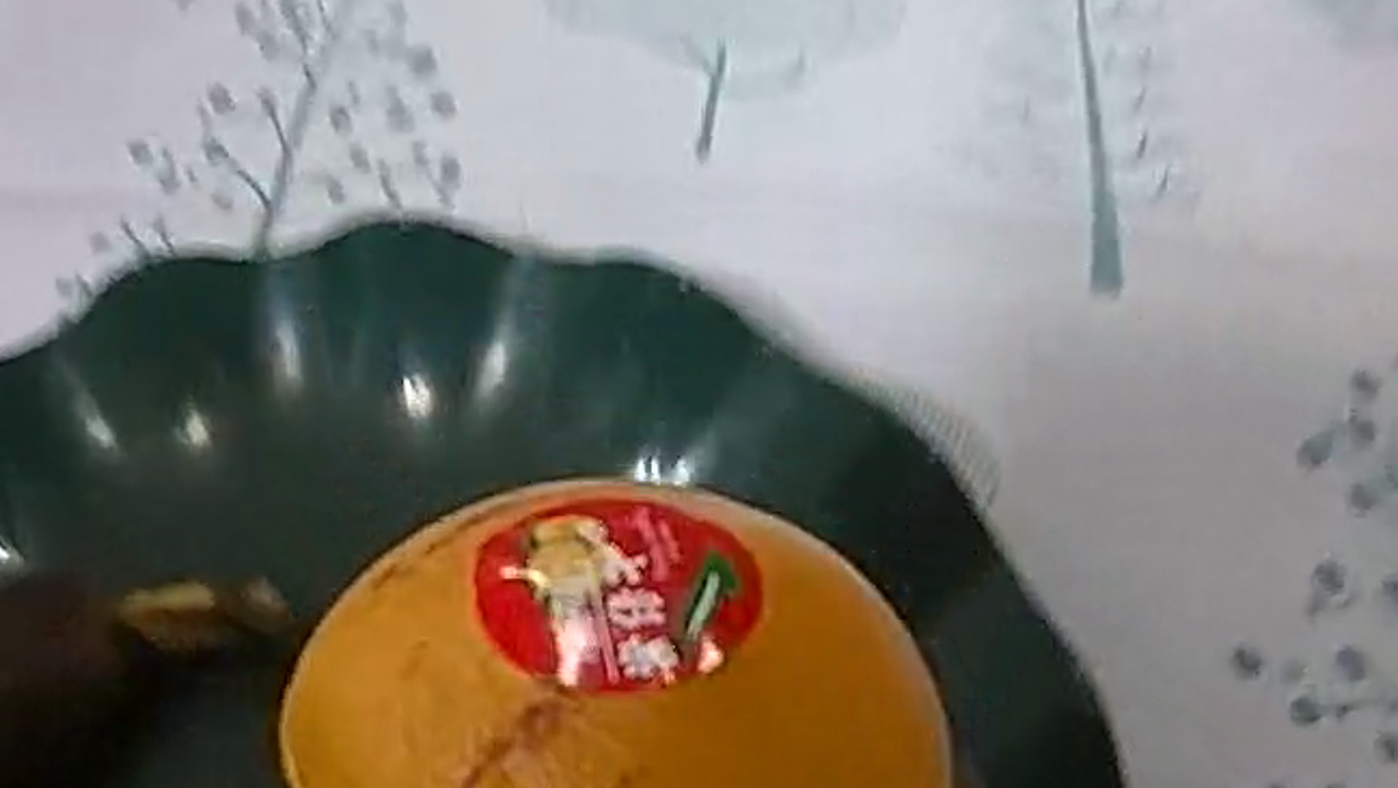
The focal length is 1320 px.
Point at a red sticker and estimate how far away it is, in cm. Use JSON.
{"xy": [615, 594], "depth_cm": 9.7}
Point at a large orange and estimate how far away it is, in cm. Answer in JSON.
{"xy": [628, 750], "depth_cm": 9.1}
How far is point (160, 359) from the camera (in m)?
0.216
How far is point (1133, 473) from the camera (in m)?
0.207
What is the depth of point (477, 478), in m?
0.209
